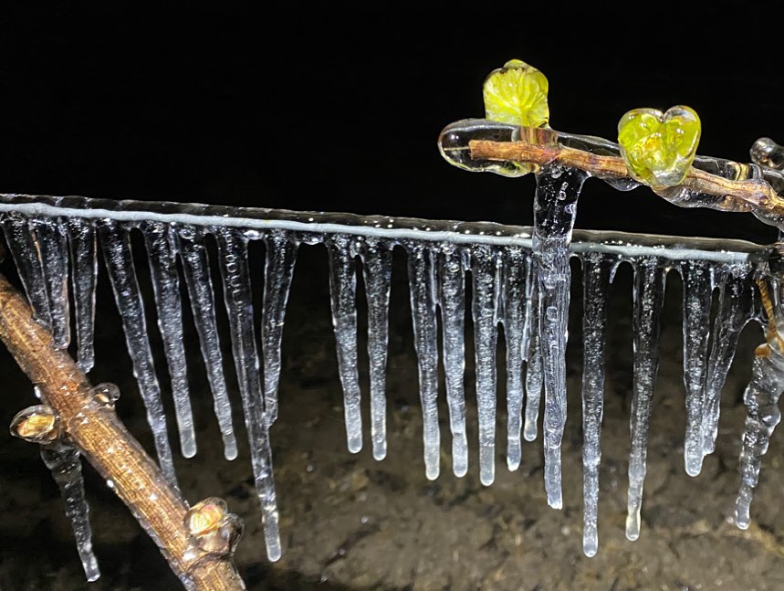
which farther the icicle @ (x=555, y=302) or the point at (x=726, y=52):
the point at (x=726, y=52)
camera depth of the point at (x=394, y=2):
39.3 centimetres
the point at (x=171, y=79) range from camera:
41.1 centimetres
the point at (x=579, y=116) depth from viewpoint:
41.1 centimetres
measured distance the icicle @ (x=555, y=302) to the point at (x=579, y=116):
14.8 centimetres
